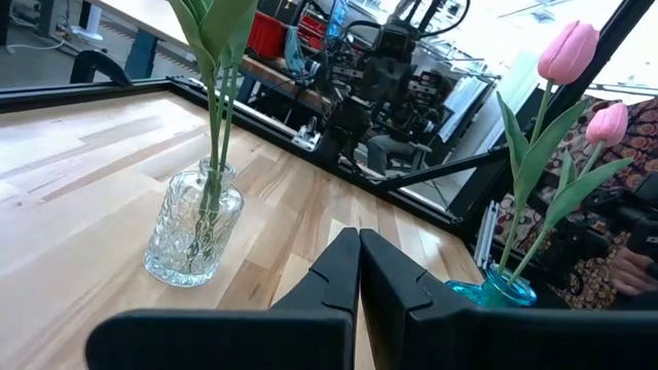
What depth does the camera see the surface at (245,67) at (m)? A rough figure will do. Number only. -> 1.67
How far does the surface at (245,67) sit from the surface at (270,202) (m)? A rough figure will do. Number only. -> 1.37
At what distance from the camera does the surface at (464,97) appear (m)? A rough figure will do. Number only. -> 4.94
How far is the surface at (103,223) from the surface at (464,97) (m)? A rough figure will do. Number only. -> 5.31
